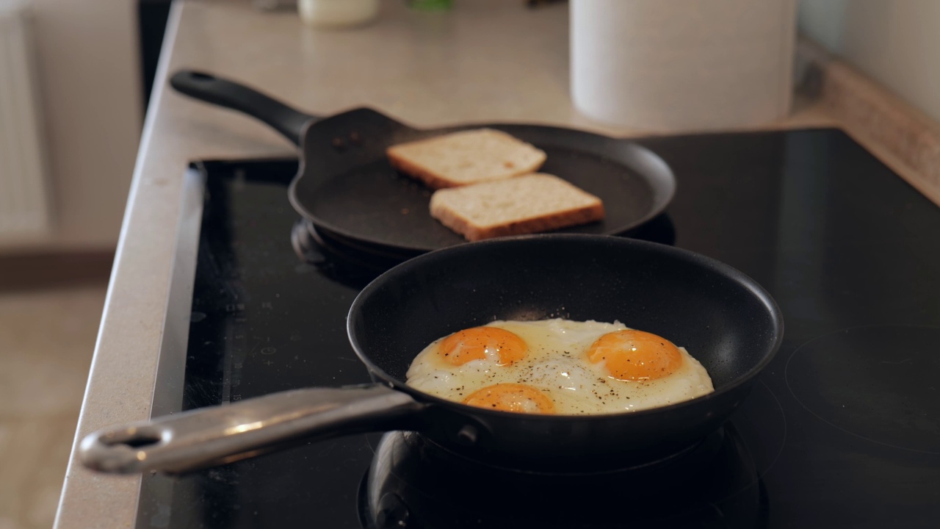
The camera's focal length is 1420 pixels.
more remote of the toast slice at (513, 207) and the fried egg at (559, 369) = toast slice
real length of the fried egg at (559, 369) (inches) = 6.4
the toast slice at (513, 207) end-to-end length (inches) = 4.9
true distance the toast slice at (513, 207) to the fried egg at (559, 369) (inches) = 11.6
